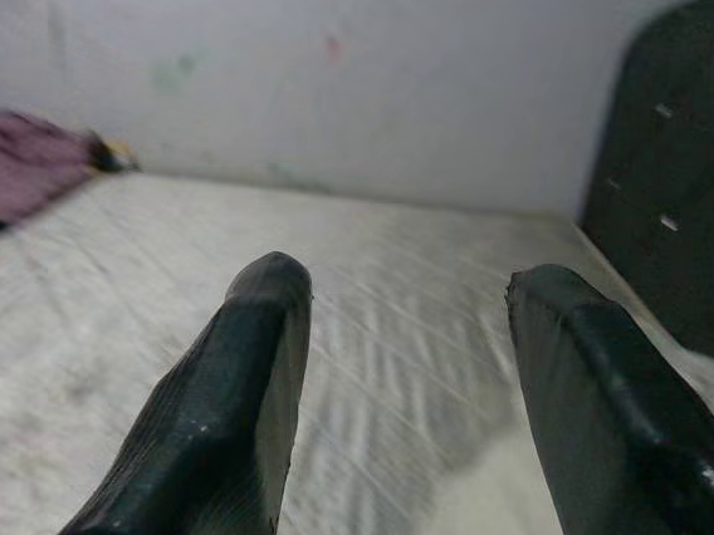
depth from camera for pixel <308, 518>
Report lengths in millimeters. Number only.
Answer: 507
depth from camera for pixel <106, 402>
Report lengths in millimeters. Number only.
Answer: 628
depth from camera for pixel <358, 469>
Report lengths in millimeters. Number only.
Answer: 566
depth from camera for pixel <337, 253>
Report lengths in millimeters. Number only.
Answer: 1049
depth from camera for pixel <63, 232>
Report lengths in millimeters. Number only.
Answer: 1035
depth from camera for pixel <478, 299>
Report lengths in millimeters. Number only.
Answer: 917
